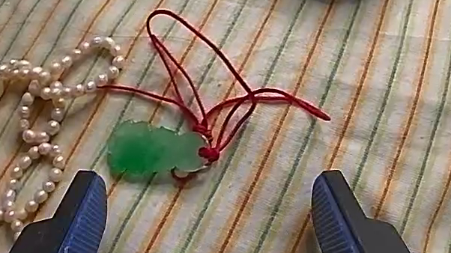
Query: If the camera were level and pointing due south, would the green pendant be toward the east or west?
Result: east
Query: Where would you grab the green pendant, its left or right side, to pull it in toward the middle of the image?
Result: right
